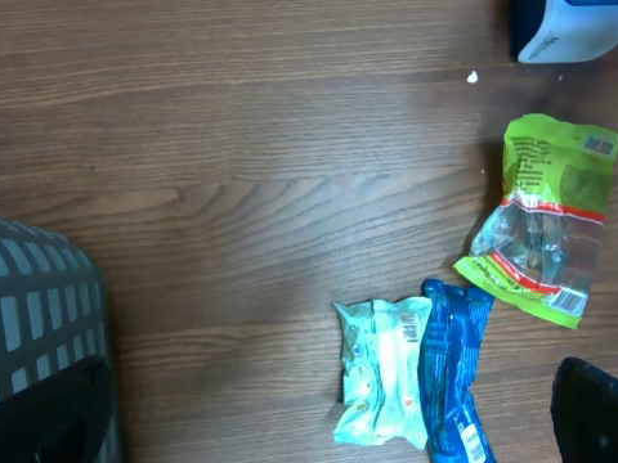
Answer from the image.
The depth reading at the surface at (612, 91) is 40cm.
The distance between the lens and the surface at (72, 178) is 36cm.
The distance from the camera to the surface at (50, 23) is 37cm.
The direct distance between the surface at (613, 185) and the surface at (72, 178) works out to 50cm.
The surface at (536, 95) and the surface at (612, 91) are 8cm apart.
